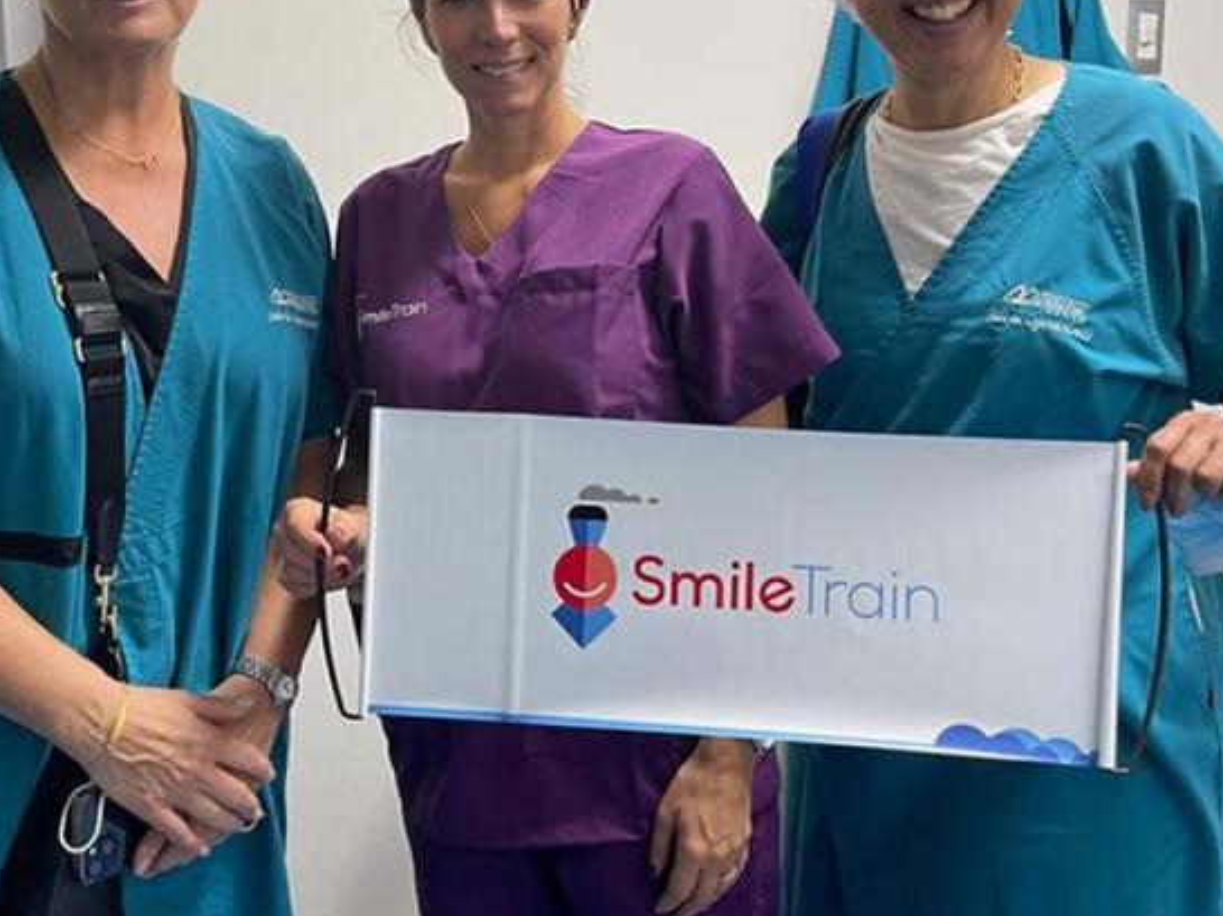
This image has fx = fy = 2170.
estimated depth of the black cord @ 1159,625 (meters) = 1.81
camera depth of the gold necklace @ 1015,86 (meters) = 1.98
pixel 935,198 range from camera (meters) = 1.95
